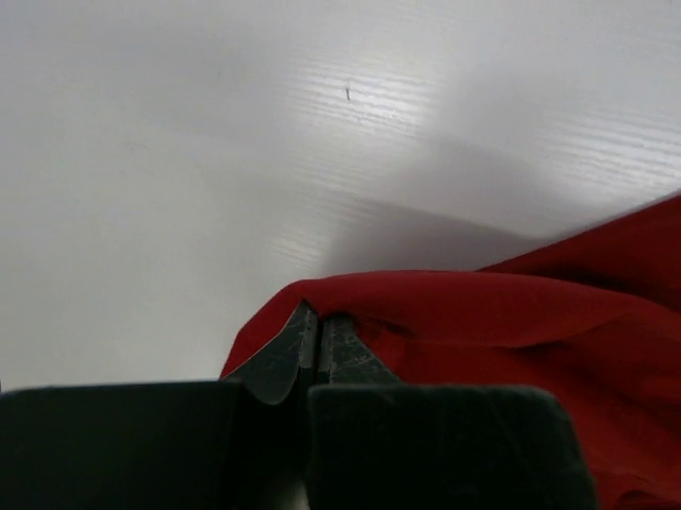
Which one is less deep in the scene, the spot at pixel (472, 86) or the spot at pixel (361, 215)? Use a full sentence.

Between the spot at pixel (472, 86) and the spot at pixel (361, 215), the lens is nearest to the spot at pixel (472, 86).

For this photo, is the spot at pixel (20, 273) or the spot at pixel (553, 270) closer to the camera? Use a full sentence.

Of the spot at pixel (20, 273) and the spot at pixel (553, 270), the camera is closer to the spot at pixel (553, 270).

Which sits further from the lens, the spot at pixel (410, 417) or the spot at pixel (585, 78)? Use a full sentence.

For the spot at pixel (585, 78) versus the spot at pixel (410, 417), the deeper object is the spot at pixel (585, 78).

